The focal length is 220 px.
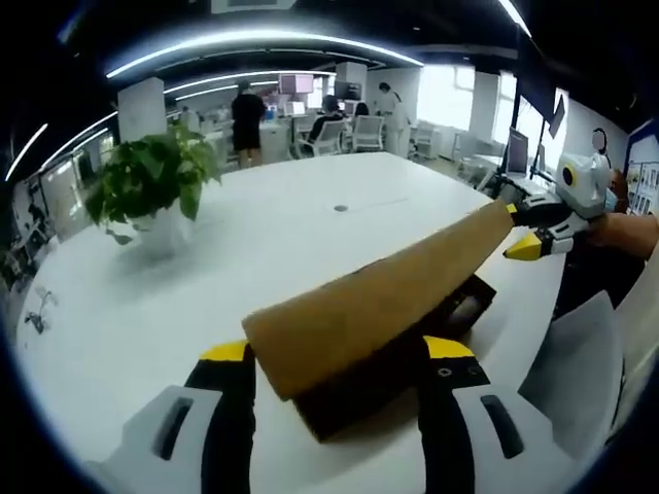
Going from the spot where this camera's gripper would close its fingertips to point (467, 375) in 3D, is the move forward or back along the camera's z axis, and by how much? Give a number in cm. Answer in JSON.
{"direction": "back", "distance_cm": 5.7}

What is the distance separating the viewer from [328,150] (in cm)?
266.7

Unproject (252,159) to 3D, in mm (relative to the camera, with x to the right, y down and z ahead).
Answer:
(-1106, -1126, 2526)

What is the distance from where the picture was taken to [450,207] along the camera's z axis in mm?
669

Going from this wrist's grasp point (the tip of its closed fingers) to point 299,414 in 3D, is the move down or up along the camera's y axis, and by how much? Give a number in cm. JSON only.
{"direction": "down", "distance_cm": 15.3}

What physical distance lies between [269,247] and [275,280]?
10.3cm

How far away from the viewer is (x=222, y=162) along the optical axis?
2608 mm

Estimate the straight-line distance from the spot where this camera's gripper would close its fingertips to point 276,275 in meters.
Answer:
0.294

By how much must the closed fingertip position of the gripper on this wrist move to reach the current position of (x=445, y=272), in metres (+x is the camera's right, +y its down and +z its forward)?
(0.072, -0.033, 0.004)

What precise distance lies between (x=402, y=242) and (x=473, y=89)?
17.720 feet

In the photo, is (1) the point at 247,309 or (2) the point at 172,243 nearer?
(1) the point at 247,309

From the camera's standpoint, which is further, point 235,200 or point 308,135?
point 308,135

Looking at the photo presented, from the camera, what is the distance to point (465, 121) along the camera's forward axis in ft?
12.404

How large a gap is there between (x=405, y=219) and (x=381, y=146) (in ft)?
10.203

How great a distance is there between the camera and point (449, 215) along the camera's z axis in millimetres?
620

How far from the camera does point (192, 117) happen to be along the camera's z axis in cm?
359.4

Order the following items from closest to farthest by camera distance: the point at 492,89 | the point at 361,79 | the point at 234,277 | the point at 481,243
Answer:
1. the point at 481,243
2. the point at 234,277
3. the point at 492,89
4. the point at 361,79

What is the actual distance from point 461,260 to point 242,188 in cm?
77.9

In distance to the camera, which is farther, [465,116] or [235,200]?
[465,116]

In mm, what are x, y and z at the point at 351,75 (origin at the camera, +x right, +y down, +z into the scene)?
(395, -4862, 4839)

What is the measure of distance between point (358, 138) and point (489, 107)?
331.4cm

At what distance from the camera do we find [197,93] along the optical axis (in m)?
3.739

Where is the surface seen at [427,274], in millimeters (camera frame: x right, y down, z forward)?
(54, 17, 123)

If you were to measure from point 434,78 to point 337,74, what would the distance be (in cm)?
278.4

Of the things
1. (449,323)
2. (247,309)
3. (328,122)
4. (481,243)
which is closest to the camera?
(481,243)

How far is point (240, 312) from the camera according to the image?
321mm

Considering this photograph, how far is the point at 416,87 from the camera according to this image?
14.378ft
